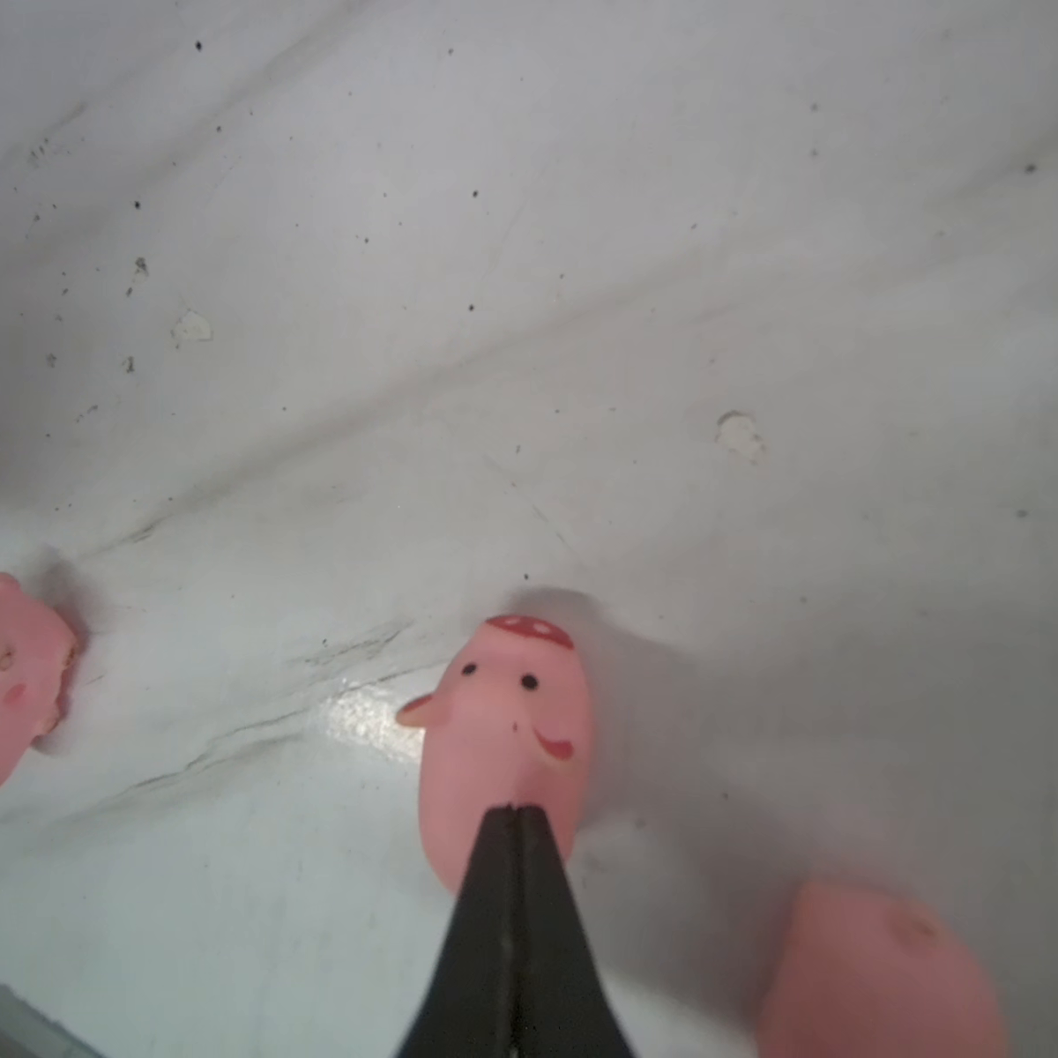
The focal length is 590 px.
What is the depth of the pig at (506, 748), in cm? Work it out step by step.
Physical size ~ 3.2 cm
Edge pixels: (421, 766), (595, 730)
Size in the image = sqrt((595 - 421)**2 + (766 - 730)**2) = 178 px
Depth = focal length * physical size / size in the image = 590 * 3.2 / 178 = 10.6 cm
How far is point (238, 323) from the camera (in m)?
0.150
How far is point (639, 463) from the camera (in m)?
0.118
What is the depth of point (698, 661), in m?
0.114
